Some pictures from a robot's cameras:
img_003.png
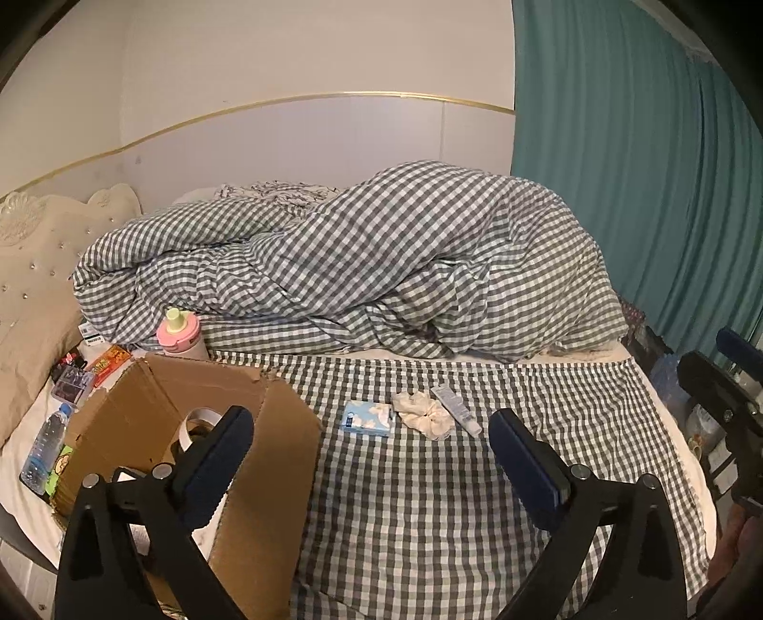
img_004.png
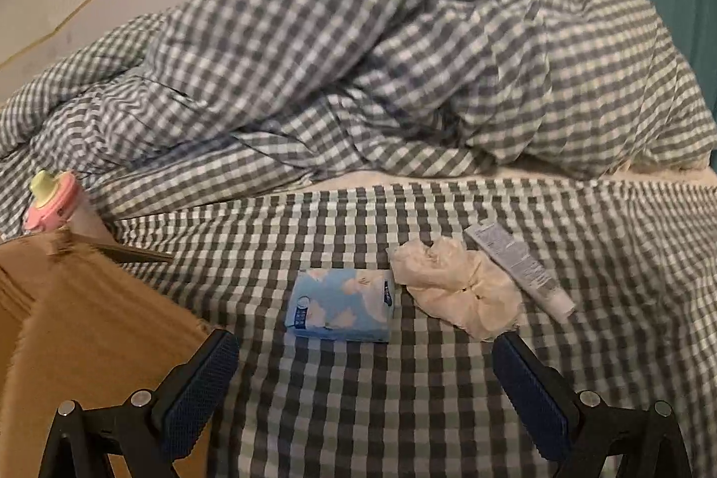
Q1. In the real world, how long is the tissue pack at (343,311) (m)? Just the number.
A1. 0.076

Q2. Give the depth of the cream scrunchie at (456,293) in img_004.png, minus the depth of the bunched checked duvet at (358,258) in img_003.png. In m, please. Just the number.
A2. -0.269

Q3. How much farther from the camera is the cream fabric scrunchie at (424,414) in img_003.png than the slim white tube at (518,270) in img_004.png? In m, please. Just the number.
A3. 0.191

